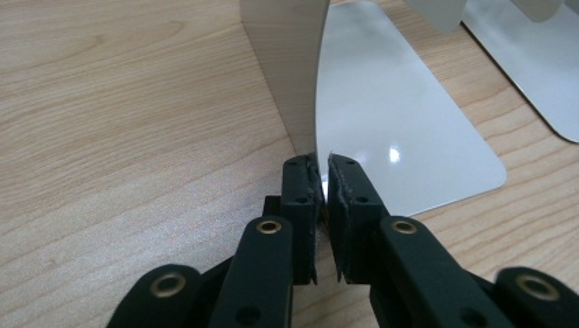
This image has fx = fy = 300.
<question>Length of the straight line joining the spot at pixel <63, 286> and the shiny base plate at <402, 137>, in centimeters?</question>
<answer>13.9 cm</answer>
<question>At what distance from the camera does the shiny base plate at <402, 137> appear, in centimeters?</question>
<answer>13.4 cm</answer>
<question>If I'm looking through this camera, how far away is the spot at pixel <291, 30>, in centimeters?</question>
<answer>8.9 cm</answer>
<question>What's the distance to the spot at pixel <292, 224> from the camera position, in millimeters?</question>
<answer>74 mm</answer>
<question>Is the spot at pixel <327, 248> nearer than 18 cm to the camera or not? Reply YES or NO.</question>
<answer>YES</answer>
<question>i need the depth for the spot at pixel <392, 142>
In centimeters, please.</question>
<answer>13.1 cm</answer>
